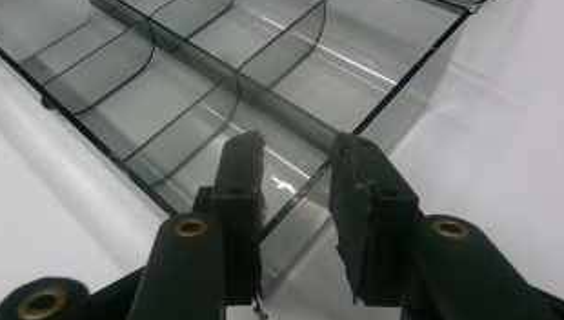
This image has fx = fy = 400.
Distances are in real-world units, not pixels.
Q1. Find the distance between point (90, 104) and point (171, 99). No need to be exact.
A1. Somewhere around 40 mm.

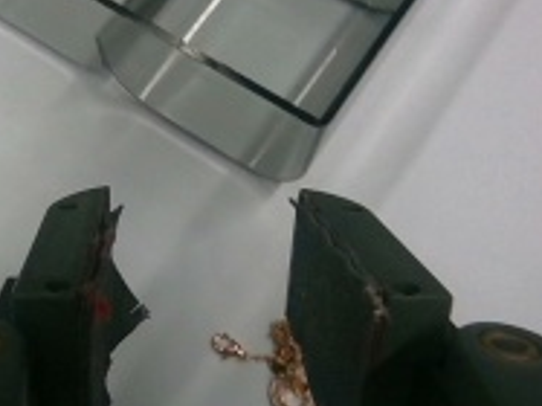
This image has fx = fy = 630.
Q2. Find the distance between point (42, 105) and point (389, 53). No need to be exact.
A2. Somewhere around 101 mm.

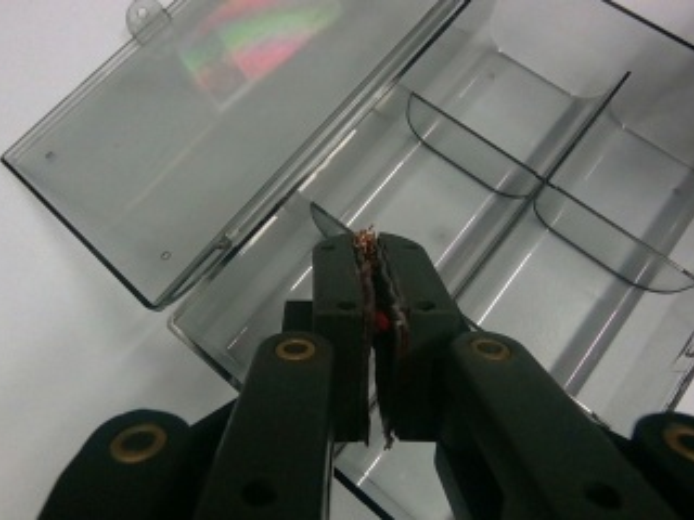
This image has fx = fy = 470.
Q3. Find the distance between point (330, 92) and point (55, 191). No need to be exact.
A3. Somewhere around 128 mm.

